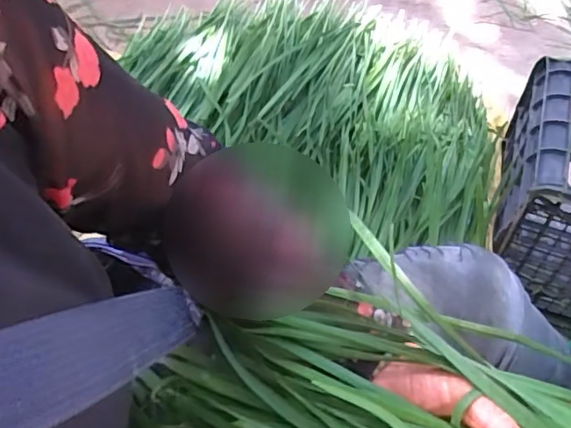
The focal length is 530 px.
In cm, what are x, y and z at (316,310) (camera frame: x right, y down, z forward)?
(2.4, 6.0, 36.0)

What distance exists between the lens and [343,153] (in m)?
0.848

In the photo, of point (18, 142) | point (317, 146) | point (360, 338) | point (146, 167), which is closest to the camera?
point (18, 142)

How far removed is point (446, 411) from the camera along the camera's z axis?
1.051ft

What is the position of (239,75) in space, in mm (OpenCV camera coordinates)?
(-68, -230, 894)

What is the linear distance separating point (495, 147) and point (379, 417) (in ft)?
1.901

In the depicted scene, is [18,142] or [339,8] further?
[339,8]

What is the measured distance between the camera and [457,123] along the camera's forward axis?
0.849 meters

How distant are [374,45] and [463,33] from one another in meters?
0.453

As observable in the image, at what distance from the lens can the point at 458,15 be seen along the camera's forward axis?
123.9 centimetres

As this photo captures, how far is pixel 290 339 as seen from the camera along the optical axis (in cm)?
35.5

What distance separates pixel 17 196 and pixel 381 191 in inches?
25.98

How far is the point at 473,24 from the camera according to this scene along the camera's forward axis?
1.230m

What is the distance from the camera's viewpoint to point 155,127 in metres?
0.308

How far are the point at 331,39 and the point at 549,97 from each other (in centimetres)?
38.4

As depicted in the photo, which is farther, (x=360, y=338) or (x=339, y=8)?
(x=339, y=8)

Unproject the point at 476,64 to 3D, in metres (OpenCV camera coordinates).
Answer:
(0.448, -0.349, 1.155)

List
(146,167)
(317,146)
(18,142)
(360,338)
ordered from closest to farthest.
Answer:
1. (18,142)
2. (146,167)
3. (360,338)
4. (317,146)

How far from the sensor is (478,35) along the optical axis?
1212mm

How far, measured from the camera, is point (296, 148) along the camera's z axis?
33.33 inches

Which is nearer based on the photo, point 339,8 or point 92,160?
point 92,160

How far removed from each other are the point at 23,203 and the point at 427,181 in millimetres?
642

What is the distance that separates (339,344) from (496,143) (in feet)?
1.872
